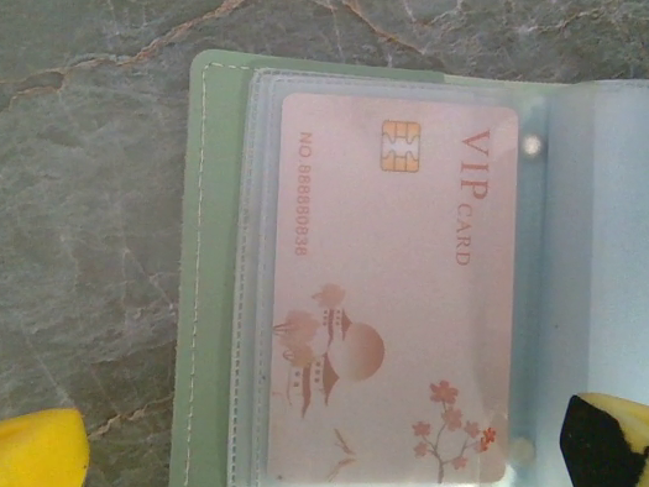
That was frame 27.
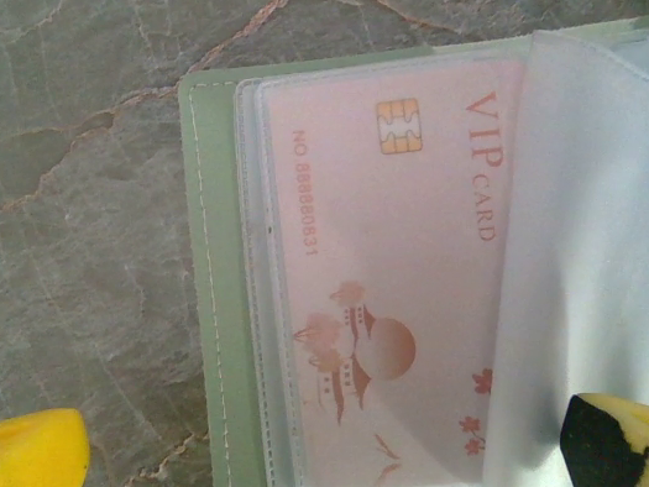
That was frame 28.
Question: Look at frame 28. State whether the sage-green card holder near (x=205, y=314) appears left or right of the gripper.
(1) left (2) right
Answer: 1

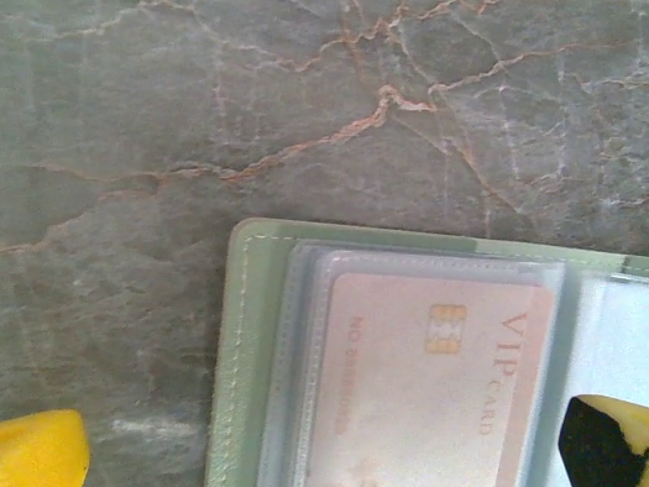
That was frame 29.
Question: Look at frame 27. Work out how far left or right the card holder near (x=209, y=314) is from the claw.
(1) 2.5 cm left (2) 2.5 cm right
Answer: 1

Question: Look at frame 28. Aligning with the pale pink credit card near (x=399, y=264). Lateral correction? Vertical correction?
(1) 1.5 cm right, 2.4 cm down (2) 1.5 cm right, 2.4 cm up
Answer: 2

